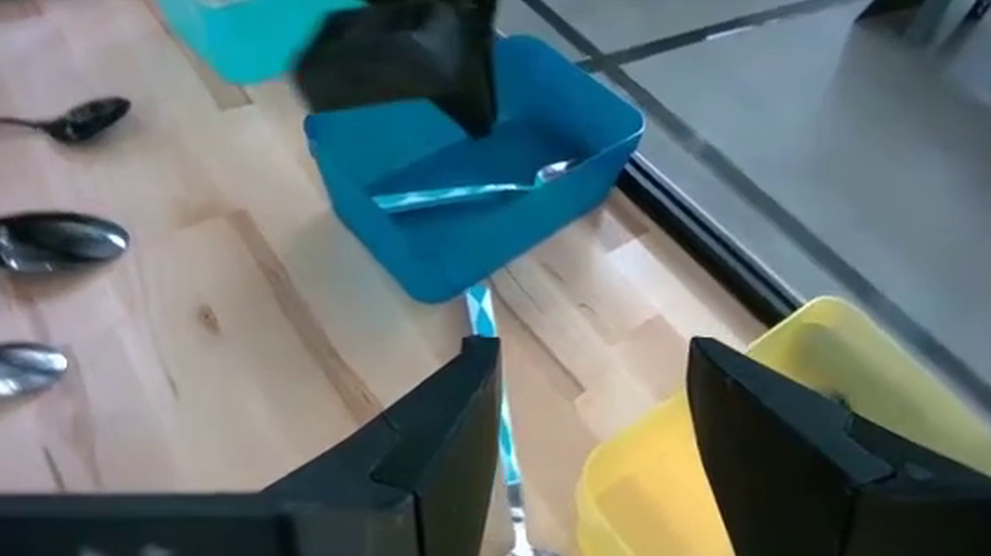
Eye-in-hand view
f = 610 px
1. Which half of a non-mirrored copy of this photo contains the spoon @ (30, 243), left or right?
left
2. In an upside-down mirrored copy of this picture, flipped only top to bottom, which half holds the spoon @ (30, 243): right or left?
left
